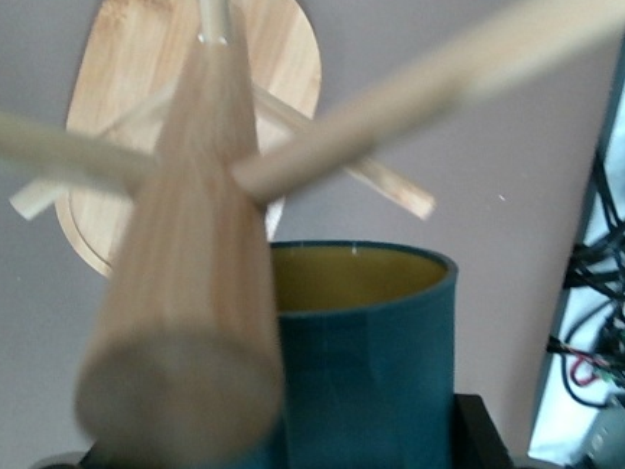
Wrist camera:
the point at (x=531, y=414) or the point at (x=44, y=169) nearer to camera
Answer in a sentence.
It's the point at (x=44, y=169).
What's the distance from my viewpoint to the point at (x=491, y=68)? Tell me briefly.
Around 0.07 m.
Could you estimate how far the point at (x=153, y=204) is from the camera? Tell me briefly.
Roughly 0.09 m.
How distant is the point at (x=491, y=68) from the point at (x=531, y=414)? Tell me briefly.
Straight line: 0.52 m.
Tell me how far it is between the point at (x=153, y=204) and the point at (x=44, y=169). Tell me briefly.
Straight line: 0.02 m.
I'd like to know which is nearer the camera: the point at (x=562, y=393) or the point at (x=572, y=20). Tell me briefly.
The point at (x=572, y=20), it seems.
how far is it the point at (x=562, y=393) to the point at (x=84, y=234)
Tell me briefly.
Estimated: 0.44 m.
